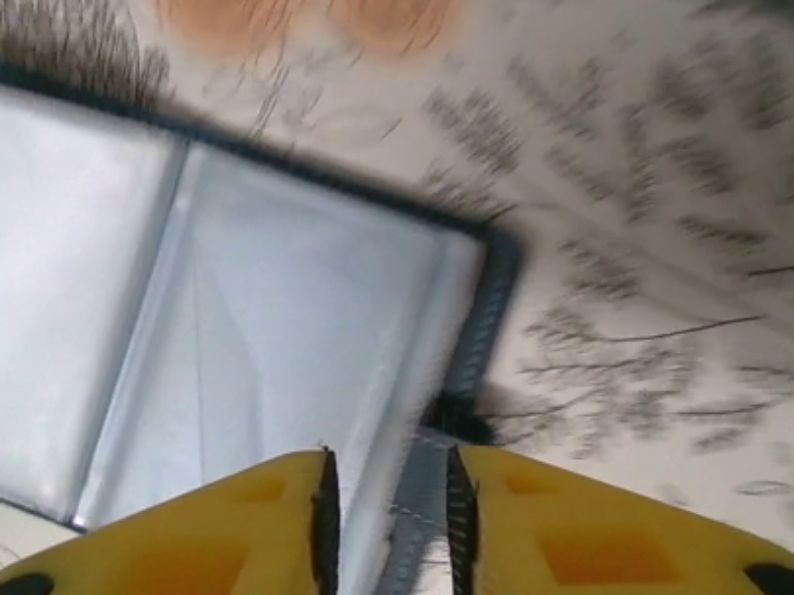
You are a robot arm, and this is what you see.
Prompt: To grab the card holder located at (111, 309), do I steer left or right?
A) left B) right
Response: A

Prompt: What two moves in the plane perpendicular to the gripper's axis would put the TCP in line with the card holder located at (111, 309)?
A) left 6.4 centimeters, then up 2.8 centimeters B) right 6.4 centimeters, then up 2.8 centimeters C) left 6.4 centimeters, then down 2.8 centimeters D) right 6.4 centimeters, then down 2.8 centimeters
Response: C

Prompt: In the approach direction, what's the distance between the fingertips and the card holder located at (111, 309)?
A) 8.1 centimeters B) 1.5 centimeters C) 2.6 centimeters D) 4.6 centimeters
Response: A

